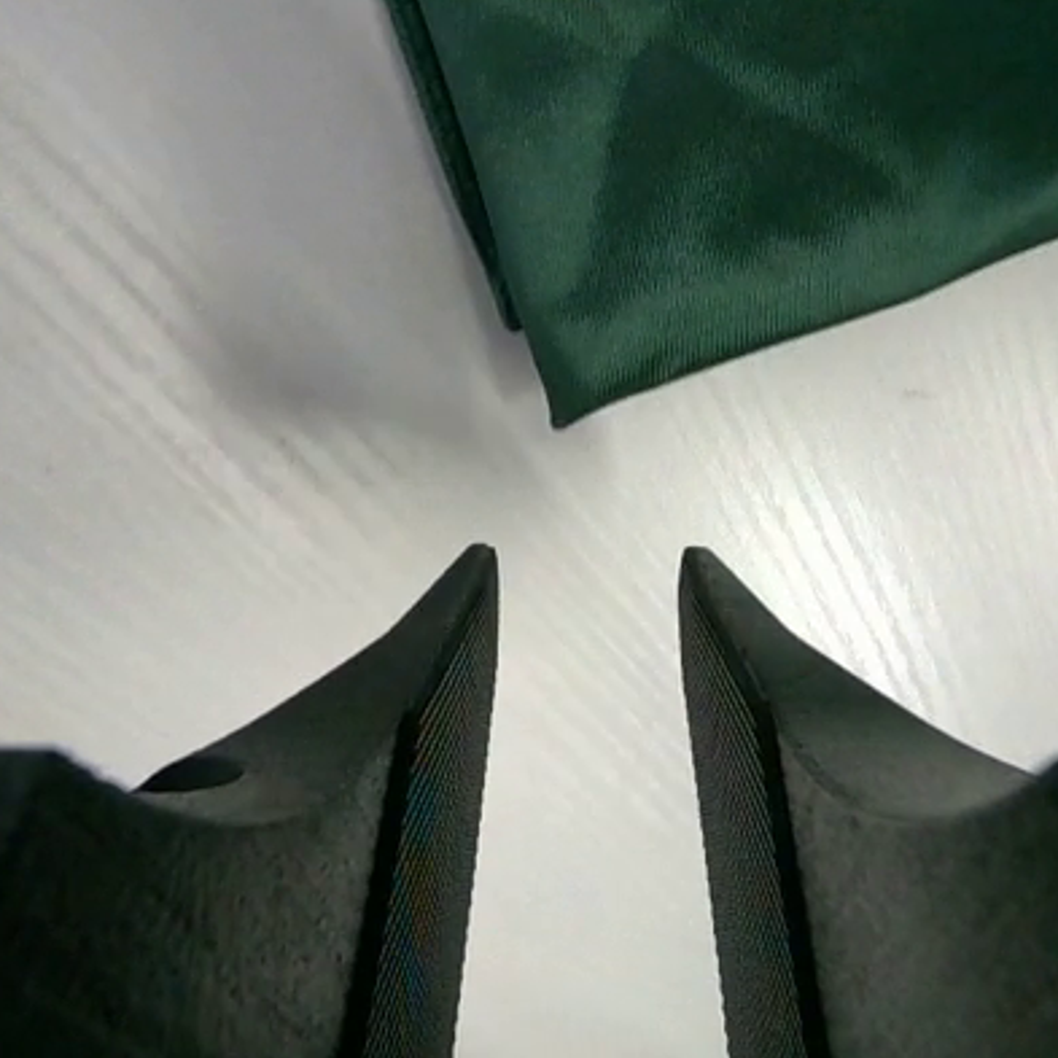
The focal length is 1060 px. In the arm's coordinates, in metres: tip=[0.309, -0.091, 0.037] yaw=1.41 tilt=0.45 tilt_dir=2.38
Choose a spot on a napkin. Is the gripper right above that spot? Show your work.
Napkin: pixel (822, 63)
Going straight down, the gripper lands at: (544, 483)
Offset right in the image ≈ 0.039 m
Offset up in the image ≈ 0.064 m
Image right, in the arm's axes = (cos(yaw), sin(yaw)) = (cos(1.41), sin(1.41)) = (0.160, 0.987)
Image up, in the arm's axes = (-sin(yaw), cos(yaw)) = (-0.987, 0.160)
Move = offset right × image right + offset up × image up = 0.039 × (0.160, 0.987) + 0.064 × (-0.987, 0.160) = (-0.057, 0.049) m
Target = tip + move = (0.309, -0.091) + (-0.057, 0.049) = (0.252, -0.042) m
Length of the move = √((-0.057)² + 0.049²) = 0.075 m
Lined up (within 0.02 m)? 0.075 ≥ 0.02, so no
